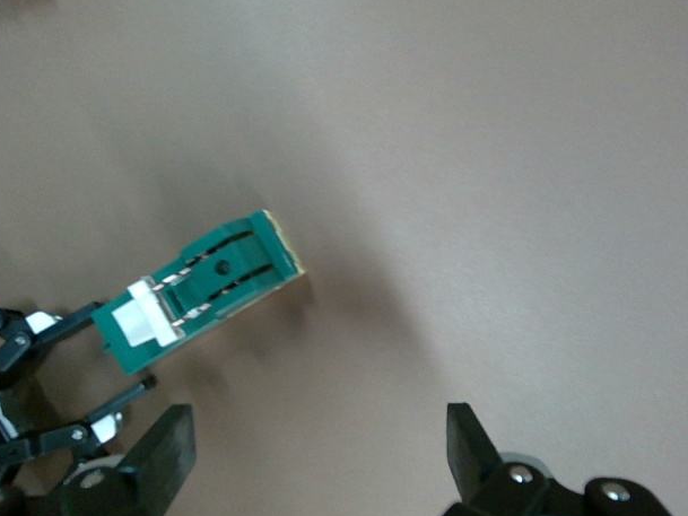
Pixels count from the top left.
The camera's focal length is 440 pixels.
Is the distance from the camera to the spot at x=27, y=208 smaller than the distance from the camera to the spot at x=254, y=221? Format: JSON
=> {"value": false}
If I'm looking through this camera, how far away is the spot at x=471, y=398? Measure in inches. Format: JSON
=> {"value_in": 10.5}
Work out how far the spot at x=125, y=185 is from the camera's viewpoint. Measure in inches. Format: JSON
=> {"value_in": 11.2}
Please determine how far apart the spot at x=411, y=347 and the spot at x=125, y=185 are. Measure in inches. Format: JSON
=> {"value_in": 8.3}
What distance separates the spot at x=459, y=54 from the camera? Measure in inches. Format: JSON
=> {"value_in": 10.5}
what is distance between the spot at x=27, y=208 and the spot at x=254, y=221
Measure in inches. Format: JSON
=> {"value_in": 6.5}
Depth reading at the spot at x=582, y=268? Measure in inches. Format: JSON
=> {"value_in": 10.3}
